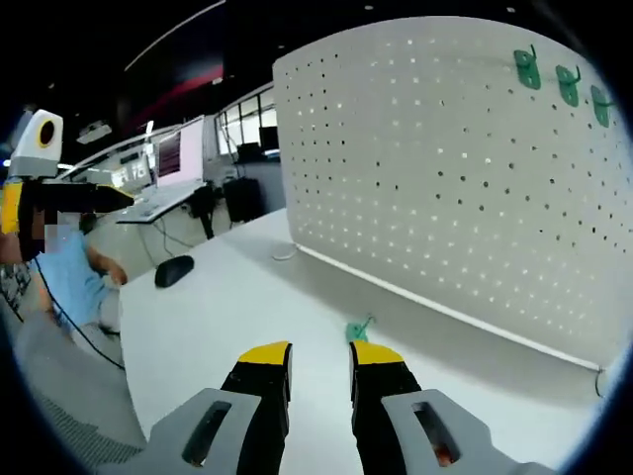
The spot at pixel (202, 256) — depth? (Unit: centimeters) It's 42.2 cm away.
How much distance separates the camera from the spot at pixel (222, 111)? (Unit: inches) Looks like 193.8 in.
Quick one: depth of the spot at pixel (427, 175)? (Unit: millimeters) That's 198 mm.
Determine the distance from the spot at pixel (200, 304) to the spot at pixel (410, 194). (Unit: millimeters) Straight line: 342 mm.
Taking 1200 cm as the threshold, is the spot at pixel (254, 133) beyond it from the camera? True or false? False.
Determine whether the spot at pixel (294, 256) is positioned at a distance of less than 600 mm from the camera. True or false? True.
